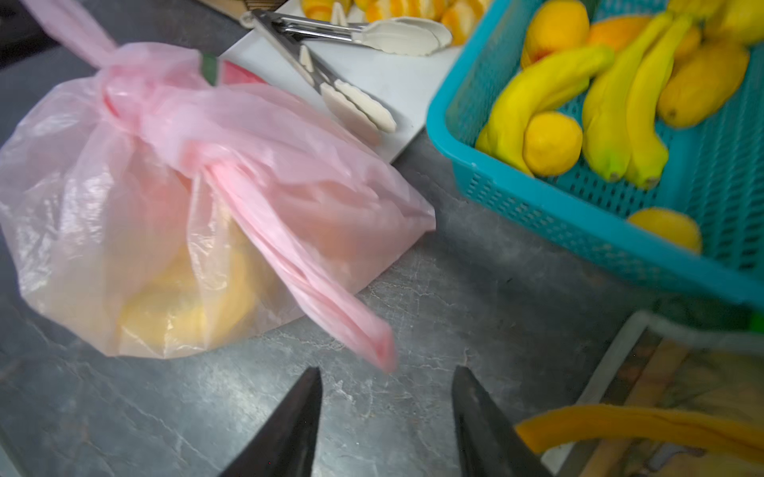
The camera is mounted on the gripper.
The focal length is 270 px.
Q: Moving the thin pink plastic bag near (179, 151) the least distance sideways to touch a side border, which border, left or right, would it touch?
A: left
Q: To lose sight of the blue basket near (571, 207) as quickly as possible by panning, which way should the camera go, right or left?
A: left
